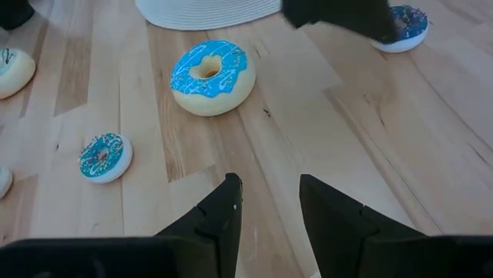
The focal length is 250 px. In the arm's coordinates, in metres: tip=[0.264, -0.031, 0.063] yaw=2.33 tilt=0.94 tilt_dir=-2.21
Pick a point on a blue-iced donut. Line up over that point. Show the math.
Blue-iced donut: pixel (410, 18)
Going straight down, the gripper lands at: (287, 226)
Gap right in the picture ≈ 0.124 m
Gap up in the picture ≈ 0.167 m
Picture right, in the arm's axes = (cos(yaw), sin(yaw)) = (cos(2.33), sin(2.33)) = (-0.688, 0.725)
Picture up, in the arm's axes = (-sin(yaw), cos(yaw)) = (-0.725, -0.688)
Move = gap right * picture right + gap up * picture up = 0.124 * (-0.688, 0.725) + 0.167 * (-0.725, -0.688) = (-0.206, -0.025) m
New position = tip + move = (0.264, -0.031) + (-0.206, -0.025) = (0.058, -0.056) m
Distance to move = sqrt((-0.206)^2 + (-0.025)^2) = 0.208 m
Lined up before moving (within 0.02 m)? 0.208 >= 0.02, so no
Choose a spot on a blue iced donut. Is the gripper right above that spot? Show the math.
Blue iced donut: pixel (209, 62)
Going straight down, the gripper lands at: (287, 226)
Gap right in the picture ≈ -0.059 m
Gap up in the picture ≈ 0.150 m
Picture right, in the arm's axes = (cos(yaw), sin(yaw)) = (cos(2.33), sin(2.33)) = (-0.688, 0.725)
Picture up, in the arm's axes = (-sin(yaw), cos(yaw)) = (-0.725, -0.688)
Move = gap right * picture right + gap up * picture up = -0.059 * (-0.688, 0.725) + 0.150 * (-0.725, -0.688) = (-0.068, -0.146) m
New position = tip + move = (0.264, -0.031) + (-0.068, -0.146) = (0.196, -0.177) m
Distance to move = sqrt((-0.068)^2 + (-0.146)^2) = 0.161 m
Lined up (within 0.02 m)? 0.161 >= 0.02, so no
